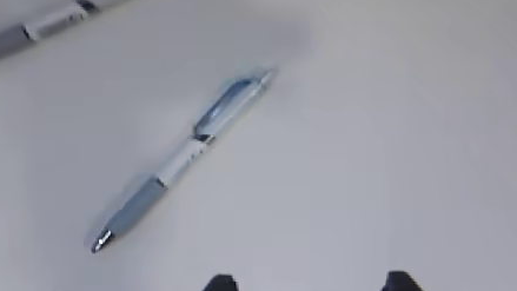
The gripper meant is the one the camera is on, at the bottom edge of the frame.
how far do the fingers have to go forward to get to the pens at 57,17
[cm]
about 23.8 cm

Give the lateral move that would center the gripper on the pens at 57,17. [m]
0.136 m left

